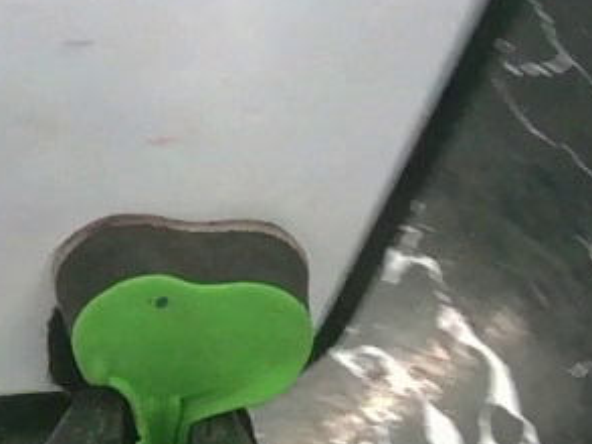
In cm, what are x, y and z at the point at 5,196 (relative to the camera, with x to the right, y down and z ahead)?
(-3.8, -0.3, 11.2)

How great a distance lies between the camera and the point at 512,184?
220 mm

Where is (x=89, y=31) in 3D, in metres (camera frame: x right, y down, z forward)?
(-0.024, -0.022, 0.100)

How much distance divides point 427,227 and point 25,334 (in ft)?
0.362

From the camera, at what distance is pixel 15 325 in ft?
0.426

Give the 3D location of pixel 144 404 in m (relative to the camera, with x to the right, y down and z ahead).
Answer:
(-0.022, 0.026, 0.123)

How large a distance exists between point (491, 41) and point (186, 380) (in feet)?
0.449

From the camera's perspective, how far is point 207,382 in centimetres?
12.4

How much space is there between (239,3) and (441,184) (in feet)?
0.395

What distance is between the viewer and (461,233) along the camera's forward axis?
21.5 cm

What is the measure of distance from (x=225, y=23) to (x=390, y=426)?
0.407 ft

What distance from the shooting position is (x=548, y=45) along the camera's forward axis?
229mm

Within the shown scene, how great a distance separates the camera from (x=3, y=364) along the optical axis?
0.135 meters

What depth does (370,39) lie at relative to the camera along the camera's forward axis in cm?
11.4

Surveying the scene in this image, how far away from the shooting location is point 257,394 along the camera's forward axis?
0.414ft

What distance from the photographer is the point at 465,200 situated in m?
0.217

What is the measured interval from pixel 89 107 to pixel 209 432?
4.5cm

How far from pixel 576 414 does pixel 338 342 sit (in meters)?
0.060
